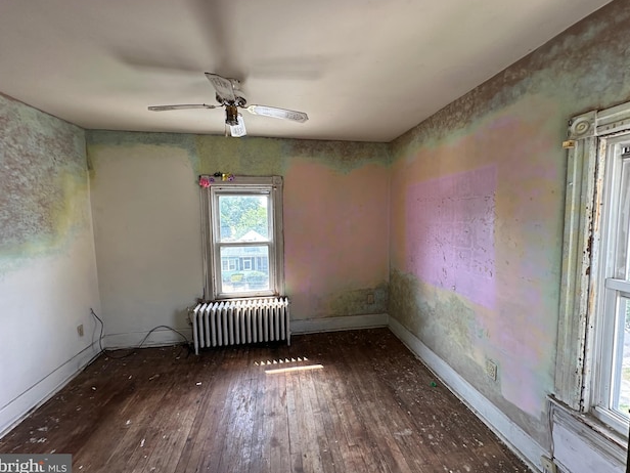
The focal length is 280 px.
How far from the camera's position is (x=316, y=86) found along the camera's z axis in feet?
6.54

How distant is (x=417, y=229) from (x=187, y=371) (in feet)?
8.96

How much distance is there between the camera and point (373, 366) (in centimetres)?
281

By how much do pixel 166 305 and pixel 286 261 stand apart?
1.47 meters

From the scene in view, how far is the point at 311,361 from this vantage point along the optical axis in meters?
2.92

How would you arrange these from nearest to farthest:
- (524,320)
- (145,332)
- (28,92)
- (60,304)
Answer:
(524,320) < (28,92) < (60,304) < (145,332)

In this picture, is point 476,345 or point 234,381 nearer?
point 476,345

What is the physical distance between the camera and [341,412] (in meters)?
2.17

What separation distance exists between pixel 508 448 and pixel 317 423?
1.26 meters

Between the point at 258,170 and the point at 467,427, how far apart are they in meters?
3.08

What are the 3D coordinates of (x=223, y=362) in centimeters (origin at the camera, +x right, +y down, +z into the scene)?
(-94, 131, 292)

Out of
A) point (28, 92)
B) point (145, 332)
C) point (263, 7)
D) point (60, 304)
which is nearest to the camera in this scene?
point (263, 7)

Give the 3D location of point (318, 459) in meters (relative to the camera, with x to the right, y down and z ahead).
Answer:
(0.02, 1.39, 1.76)

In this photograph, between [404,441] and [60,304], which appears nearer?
[404,441]

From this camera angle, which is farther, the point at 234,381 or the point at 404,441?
the point at 234,381

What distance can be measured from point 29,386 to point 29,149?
189 centimetres

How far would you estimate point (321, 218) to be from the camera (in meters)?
3.50

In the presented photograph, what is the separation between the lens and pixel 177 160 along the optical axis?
3151 mm

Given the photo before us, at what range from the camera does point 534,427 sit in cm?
167

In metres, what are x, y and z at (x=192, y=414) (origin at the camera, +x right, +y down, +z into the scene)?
(-0.94, 1.37, 2.18)

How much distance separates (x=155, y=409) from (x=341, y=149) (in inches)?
124

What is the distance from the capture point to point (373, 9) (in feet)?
4.10

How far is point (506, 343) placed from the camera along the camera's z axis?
185cm
